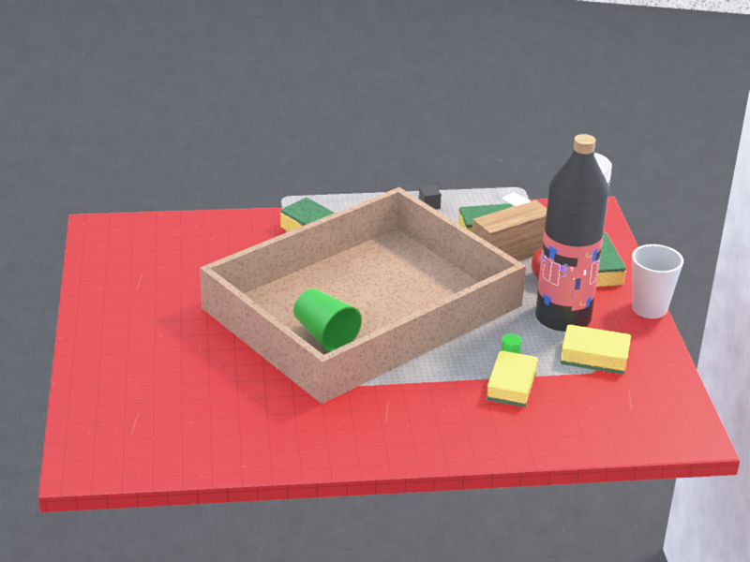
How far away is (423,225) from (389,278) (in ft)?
0.400

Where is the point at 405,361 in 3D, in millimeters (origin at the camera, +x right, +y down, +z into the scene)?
(45, 119, 2208)

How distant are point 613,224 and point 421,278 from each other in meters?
0.383

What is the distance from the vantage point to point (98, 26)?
5.239 meters

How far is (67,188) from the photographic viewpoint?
14.157ft

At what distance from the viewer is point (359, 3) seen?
5.474m

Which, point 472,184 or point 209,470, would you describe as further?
point 472,184

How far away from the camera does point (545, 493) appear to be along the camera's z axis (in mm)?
3293

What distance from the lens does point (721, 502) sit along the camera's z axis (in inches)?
109.42

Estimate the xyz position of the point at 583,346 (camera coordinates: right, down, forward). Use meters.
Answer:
(0.308, 0.096, 2.206)

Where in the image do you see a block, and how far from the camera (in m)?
(514, 229), 2.405 m

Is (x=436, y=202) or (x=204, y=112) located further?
(x=204, y=112)

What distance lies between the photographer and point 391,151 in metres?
4.557

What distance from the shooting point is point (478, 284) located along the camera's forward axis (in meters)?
2.255

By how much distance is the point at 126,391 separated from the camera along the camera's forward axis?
2.135 meters

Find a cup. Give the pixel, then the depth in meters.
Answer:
(653, 279), 2.274 meters

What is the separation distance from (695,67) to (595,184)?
3102mm

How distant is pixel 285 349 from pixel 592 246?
0.478m
